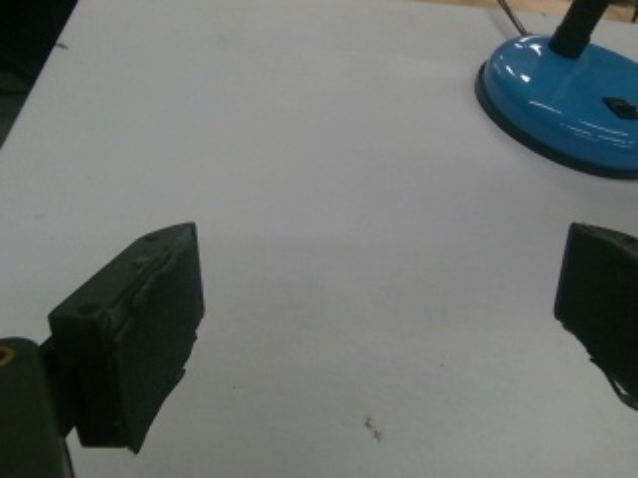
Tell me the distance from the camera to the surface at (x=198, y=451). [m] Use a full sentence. The surface at (x=198, y=451) lies at roughly 0.137 m from the camera.
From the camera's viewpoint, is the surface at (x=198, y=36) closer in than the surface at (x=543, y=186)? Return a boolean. False
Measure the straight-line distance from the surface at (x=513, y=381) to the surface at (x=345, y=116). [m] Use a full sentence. The segment joining the surface at (x=513, y=381) and the surface at (x=345, y=116) has a length of 0.172 m.
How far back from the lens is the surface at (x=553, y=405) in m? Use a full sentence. Along the camera's viewing axis, the surface at (x=553, y=405) is 0.160 m out.
